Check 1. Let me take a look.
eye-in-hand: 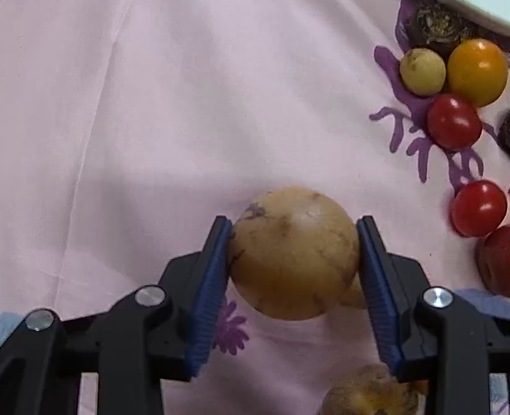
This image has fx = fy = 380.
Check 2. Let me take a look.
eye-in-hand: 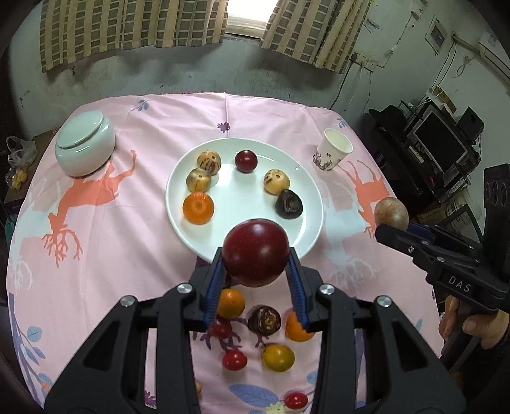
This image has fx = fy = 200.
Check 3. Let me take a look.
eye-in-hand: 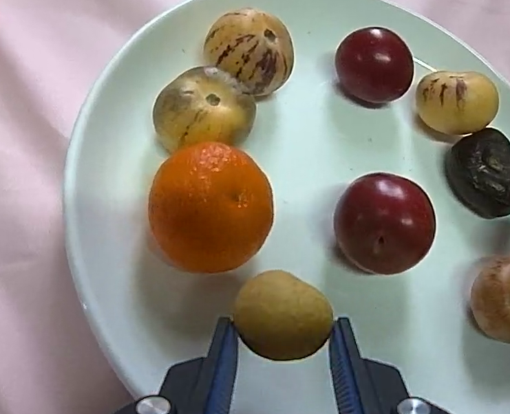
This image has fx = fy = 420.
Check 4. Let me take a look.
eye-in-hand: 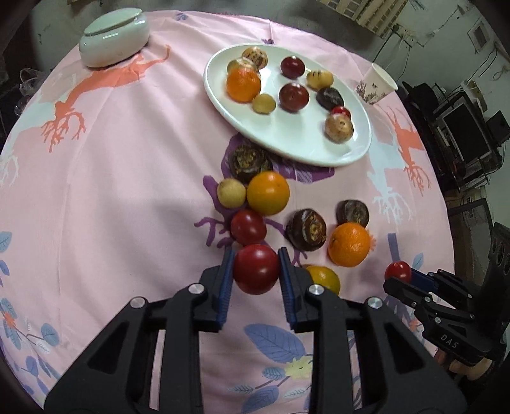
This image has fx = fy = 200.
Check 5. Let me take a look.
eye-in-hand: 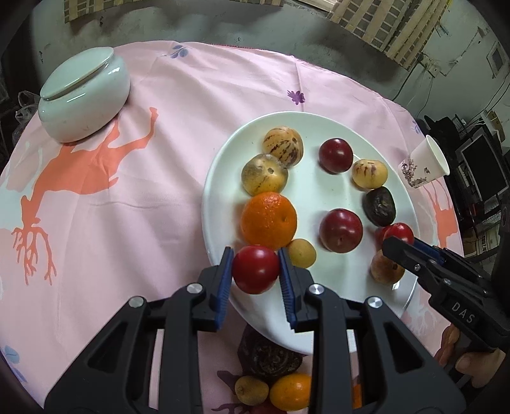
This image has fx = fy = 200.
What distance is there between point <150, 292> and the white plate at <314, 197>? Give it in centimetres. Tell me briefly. About 18.0 cm.
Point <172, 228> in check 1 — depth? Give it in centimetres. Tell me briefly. It's 17.9 cm away.
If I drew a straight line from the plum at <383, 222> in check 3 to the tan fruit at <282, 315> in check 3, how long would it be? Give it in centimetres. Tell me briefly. About 6.1 cm apart.
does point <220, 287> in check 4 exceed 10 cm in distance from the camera nope
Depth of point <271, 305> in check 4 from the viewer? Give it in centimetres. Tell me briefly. 17.1 cm, roughly.
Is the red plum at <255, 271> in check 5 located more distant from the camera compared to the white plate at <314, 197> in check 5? nope
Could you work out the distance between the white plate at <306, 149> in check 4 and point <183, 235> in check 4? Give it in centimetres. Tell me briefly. Around 17.1 cm.
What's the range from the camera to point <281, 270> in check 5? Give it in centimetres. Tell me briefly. Its depth is about 10.4 cm.
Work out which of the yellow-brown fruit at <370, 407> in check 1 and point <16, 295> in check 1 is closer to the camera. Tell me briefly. The yellow-brown fruit at <370, 407> in check 1, it seems.
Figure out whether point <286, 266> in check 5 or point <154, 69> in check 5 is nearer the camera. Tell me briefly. Point <286, 266> in check 5 is closest.
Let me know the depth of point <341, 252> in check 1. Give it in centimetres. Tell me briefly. I'd estimate 10.7 cm.
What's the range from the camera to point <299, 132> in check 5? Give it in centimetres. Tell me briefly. I'd say 22.0 cm.
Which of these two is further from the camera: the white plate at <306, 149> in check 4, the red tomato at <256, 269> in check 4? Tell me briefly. The white plate is the farther one.
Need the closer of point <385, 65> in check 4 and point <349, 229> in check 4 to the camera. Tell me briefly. Point <349, 229> in check 4, it seems.
